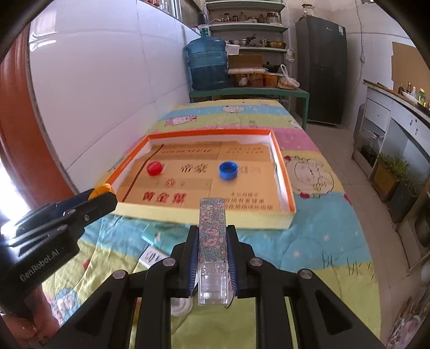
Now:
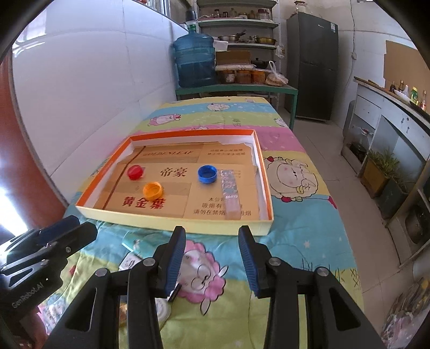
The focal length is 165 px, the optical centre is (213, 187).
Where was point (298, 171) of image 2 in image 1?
[315, 169]
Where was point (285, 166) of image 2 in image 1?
[302, 165]
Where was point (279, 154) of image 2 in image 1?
[295, 153]
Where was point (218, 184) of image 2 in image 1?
[239, 180]
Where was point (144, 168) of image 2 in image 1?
[164, 165]
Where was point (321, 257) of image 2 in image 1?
[340, 250]
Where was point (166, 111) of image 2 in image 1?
[182, 112]
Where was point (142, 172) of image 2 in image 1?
[161, 168]
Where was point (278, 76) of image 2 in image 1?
[290, 79]
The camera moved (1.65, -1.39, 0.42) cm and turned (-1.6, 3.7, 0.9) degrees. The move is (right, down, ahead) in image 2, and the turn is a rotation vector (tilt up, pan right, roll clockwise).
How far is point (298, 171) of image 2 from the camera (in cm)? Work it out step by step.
Match in image 1: (315, 169)
Lens distortion: too large to triangulate
Depth by eye ≈ 27.4 cm
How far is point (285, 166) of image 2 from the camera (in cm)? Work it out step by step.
Match in image 1: (302, 165)
Lens distortion: too large to triangulate
Depth by eye ≈ 28.6 cm
